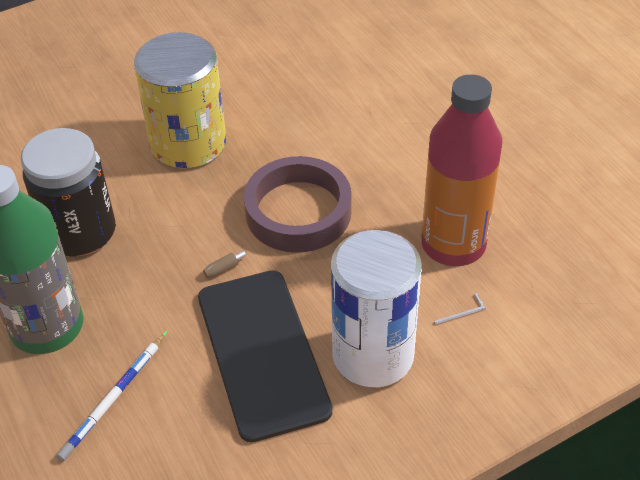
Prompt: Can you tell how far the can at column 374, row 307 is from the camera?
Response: 75.4 centimetres

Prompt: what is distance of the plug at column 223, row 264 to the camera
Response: 91.0 centimetres

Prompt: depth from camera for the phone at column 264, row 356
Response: 85.0 centimetres

